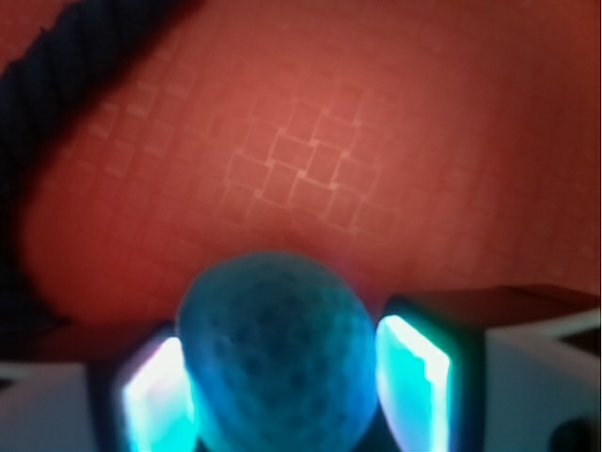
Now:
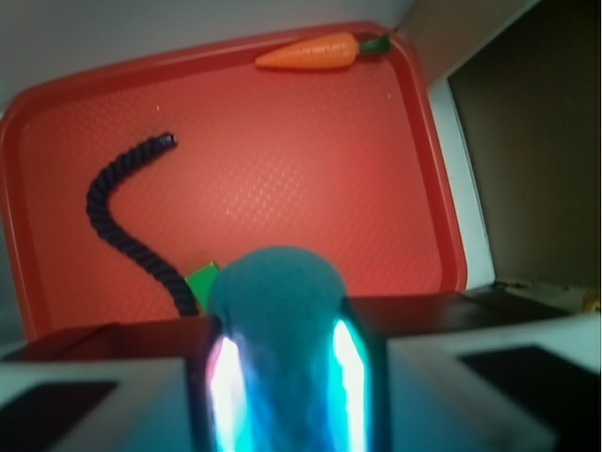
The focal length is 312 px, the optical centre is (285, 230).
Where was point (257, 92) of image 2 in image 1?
out of view
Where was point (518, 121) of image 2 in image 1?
out of view
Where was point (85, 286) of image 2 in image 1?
out of view
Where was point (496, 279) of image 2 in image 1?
out of view
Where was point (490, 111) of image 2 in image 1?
out of view
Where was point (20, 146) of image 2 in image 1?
out of view
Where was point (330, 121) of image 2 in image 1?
out of view
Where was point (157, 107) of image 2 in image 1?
out of view
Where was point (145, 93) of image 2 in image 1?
out of view
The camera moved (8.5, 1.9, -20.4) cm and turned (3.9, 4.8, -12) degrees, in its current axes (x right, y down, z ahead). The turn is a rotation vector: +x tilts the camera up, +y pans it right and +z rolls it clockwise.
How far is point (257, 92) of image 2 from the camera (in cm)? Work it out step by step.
Same point in image 1: out of view, so can't triangulate
Depth ≈ 28.9 cm
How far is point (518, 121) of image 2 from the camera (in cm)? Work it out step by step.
Same point in image 1: out of view, so can't triangulate
Depth ≈ 24.5 cm
